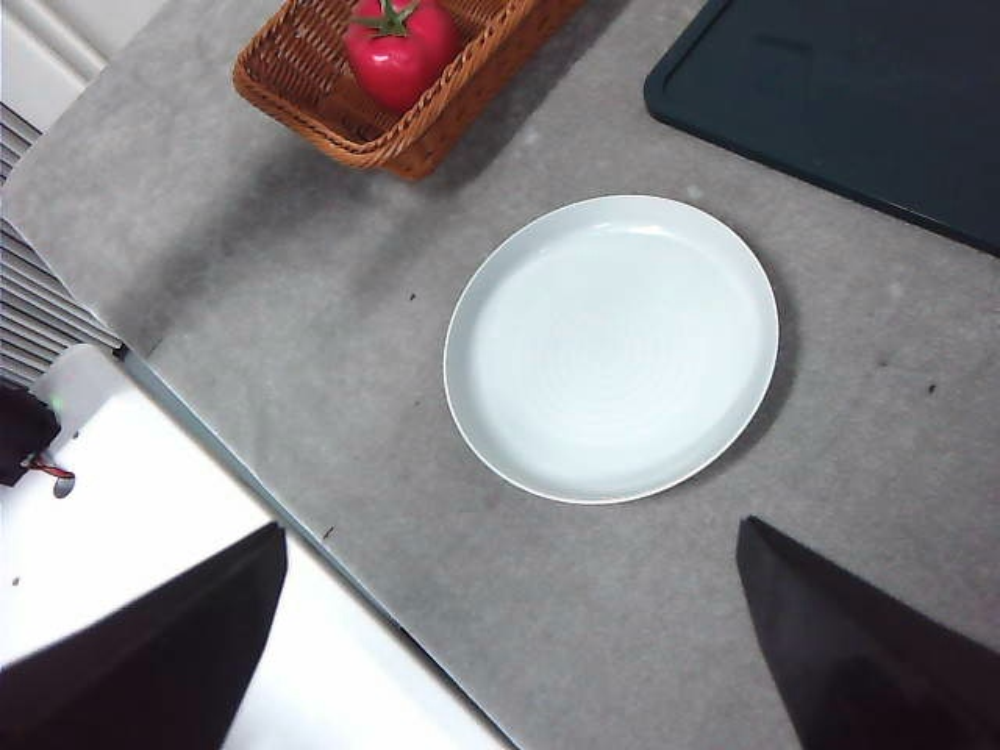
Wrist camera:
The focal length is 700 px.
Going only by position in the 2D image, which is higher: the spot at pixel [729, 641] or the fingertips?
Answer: the fingertips
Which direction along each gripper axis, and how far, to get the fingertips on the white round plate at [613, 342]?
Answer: 5.7 cm right, 5.6 cm down and 27.3 cm forward
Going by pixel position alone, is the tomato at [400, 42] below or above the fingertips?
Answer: above
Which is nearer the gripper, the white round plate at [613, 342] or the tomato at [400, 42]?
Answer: white round plate
